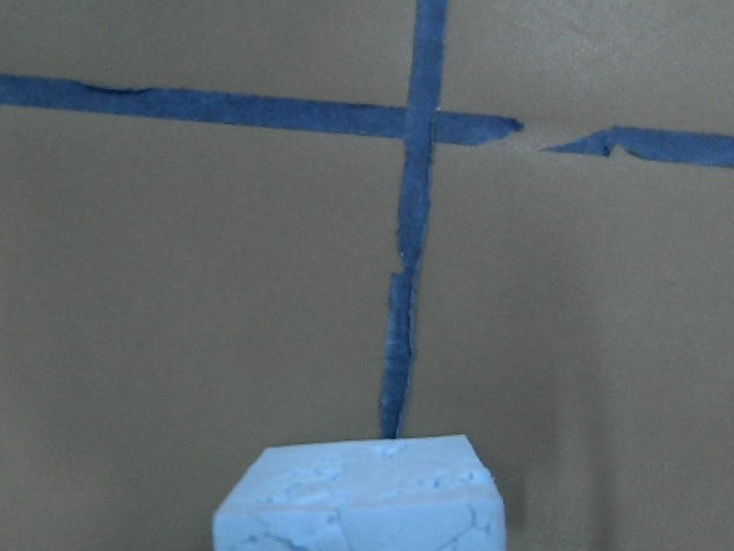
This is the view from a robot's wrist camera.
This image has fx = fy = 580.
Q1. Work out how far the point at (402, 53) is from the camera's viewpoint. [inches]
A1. Roughly 7.2 in

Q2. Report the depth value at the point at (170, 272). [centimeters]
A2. Roughly 18.0 cm

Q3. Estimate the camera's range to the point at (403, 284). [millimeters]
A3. Roughly 180 mm

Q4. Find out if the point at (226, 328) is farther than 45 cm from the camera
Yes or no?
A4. No

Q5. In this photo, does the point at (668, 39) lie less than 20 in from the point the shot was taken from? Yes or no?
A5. Yes

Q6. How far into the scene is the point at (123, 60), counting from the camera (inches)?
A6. Roughly 7.2 in

